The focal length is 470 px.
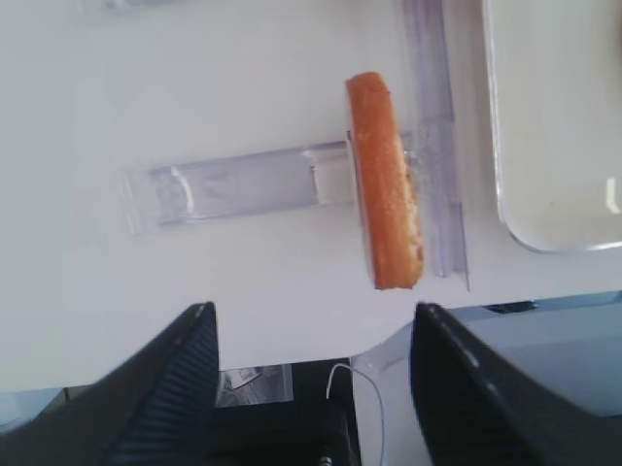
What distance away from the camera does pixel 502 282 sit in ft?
0.910

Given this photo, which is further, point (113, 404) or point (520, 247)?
point (520, 247)

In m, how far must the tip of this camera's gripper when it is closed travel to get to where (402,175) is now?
0.067

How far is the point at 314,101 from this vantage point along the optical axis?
0.257m

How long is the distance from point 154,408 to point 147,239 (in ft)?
0.694

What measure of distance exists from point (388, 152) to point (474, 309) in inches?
6.20

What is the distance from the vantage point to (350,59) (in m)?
0.252

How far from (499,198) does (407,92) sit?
0.076 metres

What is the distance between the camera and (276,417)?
29.5 centimetres

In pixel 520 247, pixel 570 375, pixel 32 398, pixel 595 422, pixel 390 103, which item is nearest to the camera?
pixel 595 422

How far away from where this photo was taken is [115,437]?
0.063 m

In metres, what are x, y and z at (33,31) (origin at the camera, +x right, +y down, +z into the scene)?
(-0.146, -0.094, 0.252)

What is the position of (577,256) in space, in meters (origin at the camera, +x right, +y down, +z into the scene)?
(0.150, 0.026, 0.272)

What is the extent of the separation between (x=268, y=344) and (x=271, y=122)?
0.433ft

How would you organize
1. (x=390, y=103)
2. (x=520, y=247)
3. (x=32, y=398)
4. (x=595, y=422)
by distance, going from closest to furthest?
(x=595, y=422) < (x=390, y=103) < (x=520, y=247) < (x=32, y=398)

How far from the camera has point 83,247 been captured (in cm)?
27.7

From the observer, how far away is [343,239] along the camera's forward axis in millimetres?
272

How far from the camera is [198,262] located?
0.278m

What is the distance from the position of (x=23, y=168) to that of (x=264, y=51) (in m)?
0.149

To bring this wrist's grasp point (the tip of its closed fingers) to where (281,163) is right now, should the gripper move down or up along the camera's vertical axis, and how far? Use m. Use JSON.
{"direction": "up", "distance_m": 0.054}

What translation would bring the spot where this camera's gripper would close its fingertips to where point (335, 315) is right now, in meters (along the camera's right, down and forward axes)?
(0.013, 0.034, 0.162)

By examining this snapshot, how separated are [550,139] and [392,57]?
0.096 m

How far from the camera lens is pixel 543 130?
258 millimetres

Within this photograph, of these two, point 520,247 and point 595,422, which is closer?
point 595,422

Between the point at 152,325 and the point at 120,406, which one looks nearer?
the point at 120,406

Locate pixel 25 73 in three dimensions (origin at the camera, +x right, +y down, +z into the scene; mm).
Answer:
(-153, -74, 256)

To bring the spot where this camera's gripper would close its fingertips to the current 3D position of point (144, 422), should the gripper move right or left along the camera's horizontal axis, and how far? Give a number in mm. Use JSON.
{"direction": "left", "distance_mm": 26}
